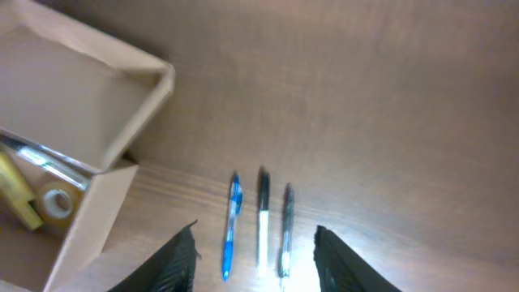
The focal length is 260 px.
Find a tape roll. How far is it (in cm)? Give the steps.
Location: (58, 195)
Edges: (48, 224), (63, 183)
Apparent size = sqrt((63 - 48)^2 + (224 - 183)^2) = 44 px
Real size ≈ 5.9 cm
Distance from the camera = focal length * real size / apparent size = 260 * 5.9 / 44 = 34.9 cm
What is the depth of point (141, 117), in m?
0.303
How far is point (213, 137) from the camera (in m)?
0.357
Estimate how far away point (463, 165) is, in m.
0.379
